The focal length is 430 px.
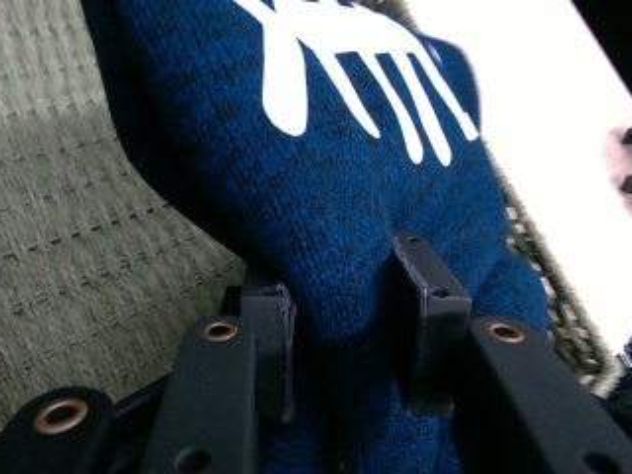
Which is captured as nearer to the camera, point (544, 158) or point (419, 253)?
point (419, 253)

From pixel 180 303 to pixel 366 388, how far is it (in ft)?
0.560

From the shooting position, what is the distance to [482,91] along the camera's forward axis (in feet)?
1.491

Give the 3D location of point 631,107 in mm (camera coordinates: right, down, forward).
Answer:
(437, -180, 610)

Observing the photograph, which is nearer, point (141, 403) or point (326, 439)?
point (141, 403)

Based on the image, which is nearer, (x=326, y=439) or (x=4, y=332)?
(x=326, y=439)

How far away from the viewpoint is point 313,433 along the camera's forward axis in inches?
3.61

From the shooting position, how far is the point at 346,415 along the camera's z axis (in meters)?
0.091

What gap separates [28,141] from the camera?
227 millimetres

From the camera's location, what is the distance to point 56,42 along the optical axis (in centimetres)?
25.2

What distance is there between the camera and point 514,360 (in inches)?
2.60

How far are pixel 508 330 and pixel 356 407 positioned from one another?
35mm

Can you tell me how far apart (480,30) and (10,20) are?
457 millimetres

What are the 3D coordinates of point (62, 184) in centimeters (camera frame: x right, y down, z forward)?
(-13.9, -2.9, 22.8)

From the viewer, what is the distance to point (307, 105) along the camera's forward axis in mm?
96

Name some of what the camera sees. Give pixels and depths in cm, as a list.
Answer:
- garment (342, 297): 8.6 cm

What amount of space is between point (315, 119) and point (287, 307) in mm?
43

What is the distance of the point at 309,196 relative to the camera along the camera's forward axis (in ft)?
0.287
